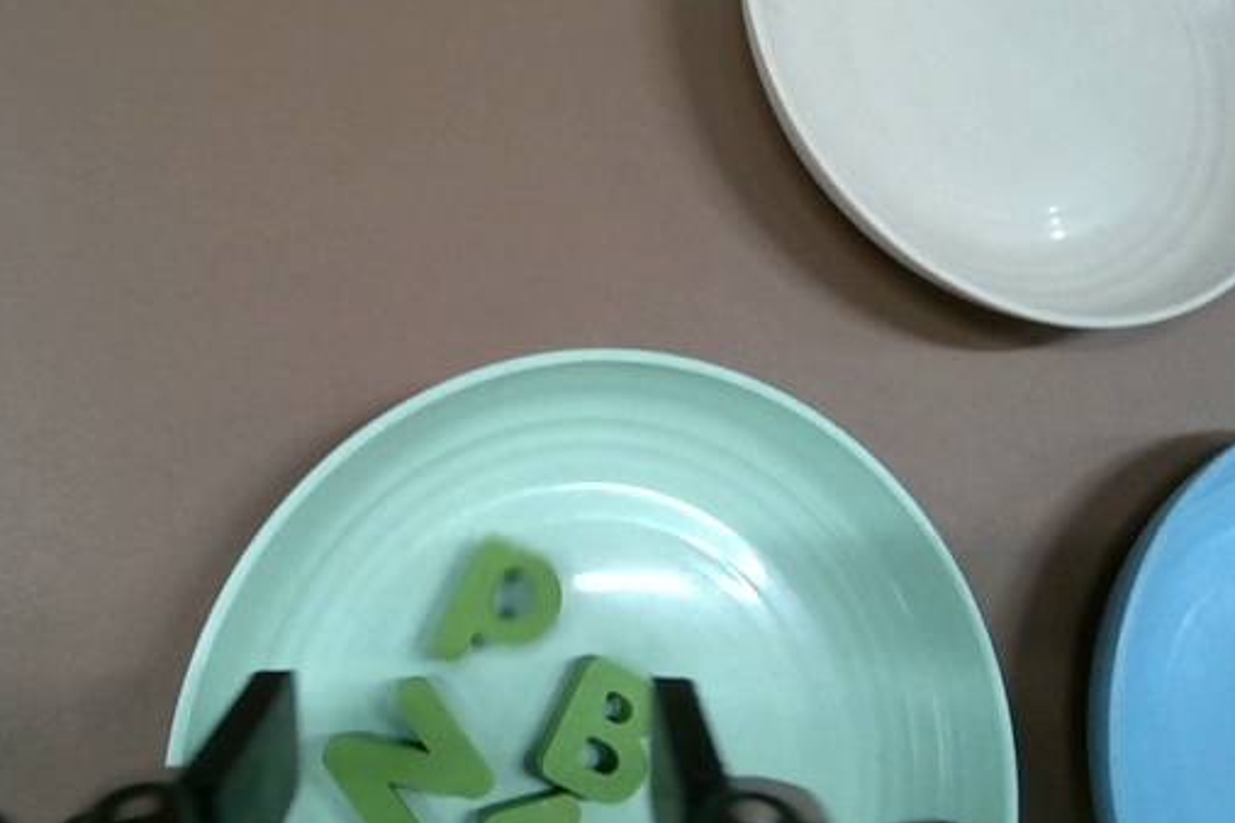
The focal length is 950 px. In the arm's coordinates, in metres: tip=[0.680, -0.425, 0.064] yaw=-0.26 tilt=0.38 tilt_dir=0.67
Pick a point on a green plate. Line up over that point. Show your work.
Green plate: pixel (731, 549)
Going straight down, the gripper lands at: (433, 710)
Offset right in the image ≈ 0.078 m
Offset up in the image ≈ 0.036 m
Image right, in the arm's axes = (cos(yaw), sin(yaw)) = (cos(-0.26), sin(-0.26)) = (0.966, -0.257)
Image up, in the arm's axes = (-sin(yaw), cos(yaw)) = (0.257, 0.966)
Move = offset right × image right + offset up × image up = 0.078 × (0.966, -0.257) + 0.036 × (0.257, 0.966) = (0.085, 0.015) m
New position = tip + move = (0.680, -0.425) + (0.085, 0.015) = (0.765, -0.410) m
Distance to move = √(0.085² + 0.015²) = 0.086 m
Lined up before moving (within 0.02 m)? 0.086 ≥ 0.02, so no
